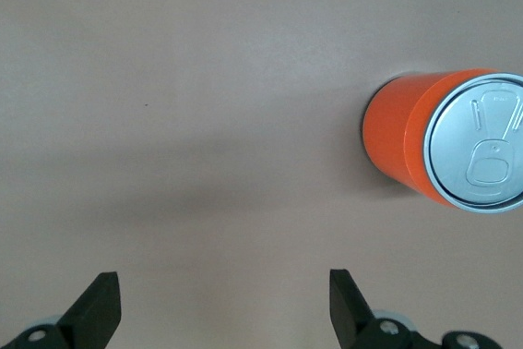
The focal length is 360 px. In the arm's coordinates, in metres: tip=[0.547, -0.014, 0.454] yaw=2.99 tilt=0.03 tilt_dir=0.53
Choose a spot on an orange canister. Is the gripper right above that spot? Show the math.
Orange canister: pixel (456, 136)
Where the gripper would land: (245, 146)
Gap right in the image ≈ 0.249 m
Gap up in the image ≈ 0.036 m
Image right, in the arm's axes = (cos(yaw), sin(yaw)) = (cos(2.99), sin(2.99)) = (-0.989, 0.151)
Image up, in the arm's axes = (-sin(yaw), cos(yaw)) = (-0.151, -0.989)
Move = gap right × image right + gap up × image up = 0.249 × (-0.989, 0.151) + 0.036 × (-0.151, -0.989) = (-0.252, 0.002) m
New position = tip + move = (0.547, -0.014) + (-0.252, 0.002) = (0.295, -0.012) m
Distance to move = √((-0.252)² + 0.002²) = 0.252 m
Lined up (within 0.02 m)? 0.252 ≥ 0.02, so no
